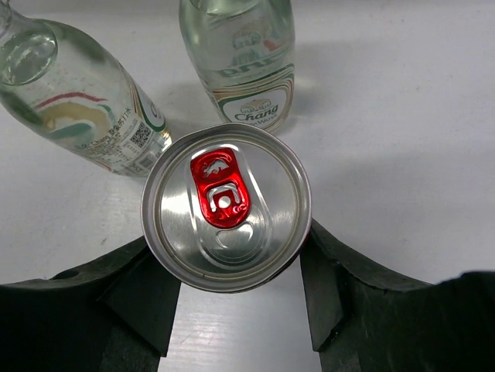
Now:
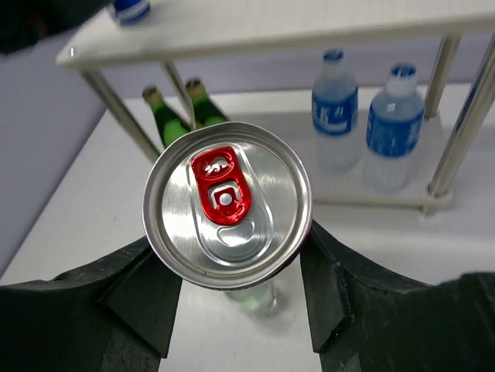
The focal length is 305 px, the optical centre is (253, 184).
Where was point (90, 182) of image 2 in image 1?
out of view
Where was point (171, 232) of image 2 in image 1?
moved
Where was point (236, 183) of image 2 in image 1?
moved
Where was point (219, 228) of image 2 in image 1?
moved
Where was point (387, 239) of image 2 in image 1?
[358, 18]
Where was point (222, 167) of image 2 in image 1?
moved
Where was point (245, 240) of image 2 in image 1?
moved
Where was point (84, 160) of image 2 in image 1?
out of view
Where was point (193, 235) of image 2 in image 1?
moved
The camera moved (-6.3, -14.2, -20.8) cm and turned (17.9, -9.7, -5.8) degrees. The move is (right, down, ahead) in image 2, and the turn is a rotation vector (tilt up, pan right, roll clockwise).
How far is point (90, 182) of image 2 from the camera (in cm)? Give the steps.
Match in image 1: out of view, so can't triangulate
Depth ≈ 74.9 cm
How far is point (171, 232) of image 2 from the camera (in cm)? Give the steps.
Match in image 1: it moved, so can't triangulate
Depth ≈ 9.3 cm
